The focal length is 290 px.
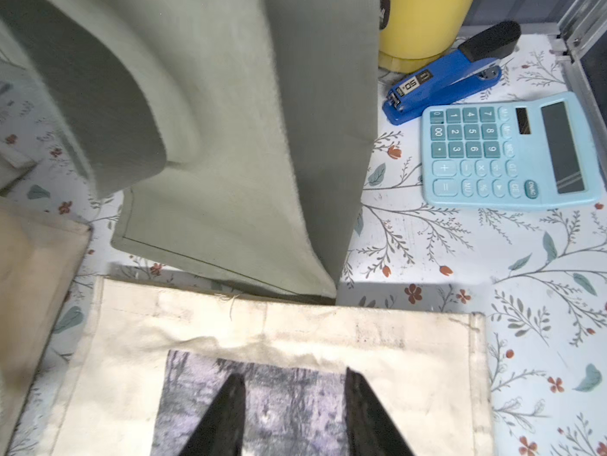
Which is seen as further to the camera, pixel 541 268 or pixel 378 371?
pixel 541 268

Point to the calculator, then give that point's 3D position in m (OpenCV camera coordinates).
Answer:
(510, 152), at (0.219, -0.074, 0.310)

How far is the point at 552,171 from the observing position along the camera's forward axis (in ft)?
0.960

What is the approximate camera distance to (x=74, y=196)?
34.4 cm

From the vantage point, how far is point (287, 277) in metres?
0.284

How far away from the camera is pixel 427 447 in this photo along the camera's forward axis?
0.234m

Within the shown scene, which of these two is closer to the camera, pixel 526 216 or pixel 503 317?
pixel 503 317

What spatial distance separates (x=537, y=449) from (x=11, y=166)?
601 mm

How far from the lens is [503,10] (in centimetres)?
39.7

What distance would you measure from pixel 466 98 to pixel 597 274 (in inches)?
8.74

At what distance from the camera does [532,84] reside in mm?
365

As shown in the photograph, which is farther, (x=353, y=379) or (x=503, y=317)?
(x=503, y=317)

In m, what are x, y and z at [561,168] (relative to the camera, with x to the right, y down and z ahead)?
(0.255, -0.055, 0.290)

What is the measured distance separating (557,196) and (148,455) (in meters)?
0.436

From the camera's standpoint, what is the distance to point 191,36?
0.091m

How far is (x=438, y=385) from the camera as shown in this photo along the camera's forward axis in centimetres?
24.3

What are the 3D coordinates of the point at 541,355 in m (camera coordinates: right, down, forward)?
(0.212, 0.106, 0.264)
